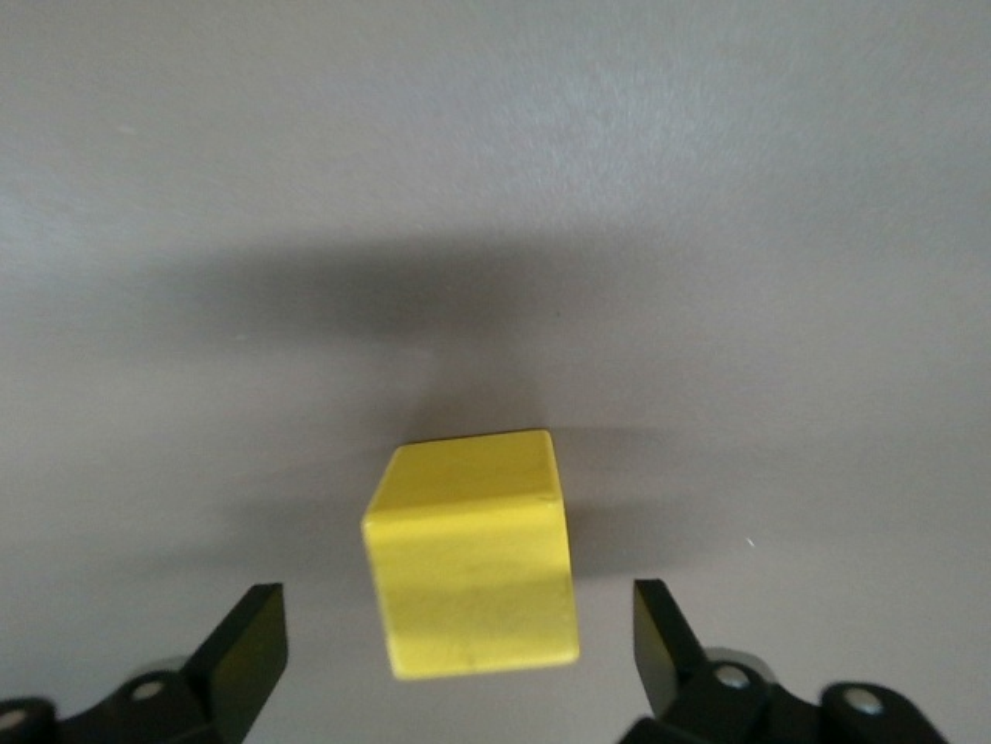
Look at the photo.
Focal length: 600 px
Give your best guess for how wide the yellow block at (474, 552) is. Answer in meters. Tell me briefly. roughly 0.05 meters
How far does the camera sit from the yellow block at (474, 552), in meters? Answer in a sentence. That's 0.15 meters.
